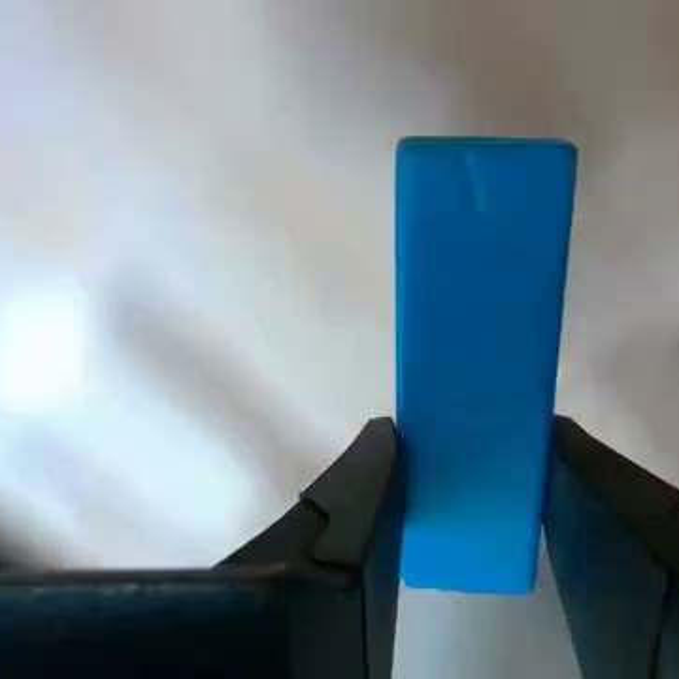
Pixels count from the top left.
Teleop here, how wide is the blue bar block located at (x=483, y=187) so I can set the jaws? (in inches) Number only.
0.9
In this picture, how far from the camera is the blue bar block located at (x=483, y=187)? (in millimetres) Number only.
78
